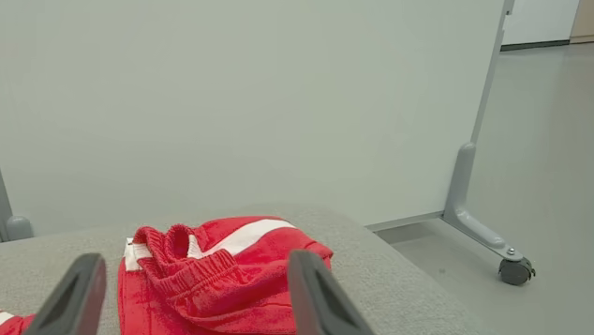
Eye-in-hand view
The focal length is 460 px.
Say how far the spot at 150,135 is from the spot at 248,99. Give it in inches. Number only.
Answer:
7.0
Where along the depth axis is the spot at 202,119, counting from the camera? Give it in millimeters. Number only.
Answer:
777
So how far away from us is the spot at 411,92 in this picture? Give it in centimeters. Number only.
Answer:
96.0
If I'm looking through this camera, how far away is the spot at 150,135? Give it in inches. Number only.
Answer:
29.3
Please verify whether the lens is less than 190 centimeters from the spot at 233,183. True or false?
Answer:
true
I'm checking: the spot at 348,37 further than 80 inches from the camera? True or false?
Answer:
false
